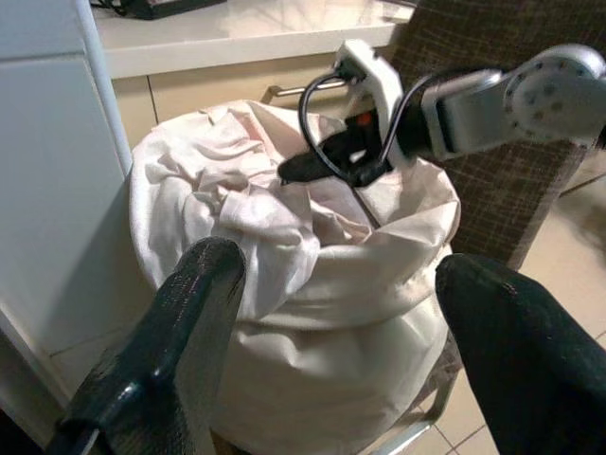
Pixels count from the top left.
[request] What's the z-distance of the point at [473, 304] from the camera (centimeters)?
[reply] It's roughly 8.4 cm from the lens.
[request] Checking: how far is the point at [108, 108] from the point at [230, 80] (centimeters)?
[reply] 29.6 cm or so.
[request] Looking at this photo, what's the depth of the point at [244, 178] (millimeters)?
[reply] It's about 376 mm away.
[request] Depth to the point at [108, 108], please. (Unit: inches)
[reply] Maybe 11.6 in.
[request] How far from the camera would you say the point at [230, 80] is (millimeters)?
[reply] 561 mm, roughly.
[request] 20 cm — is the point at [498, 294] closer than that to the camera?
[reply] yes
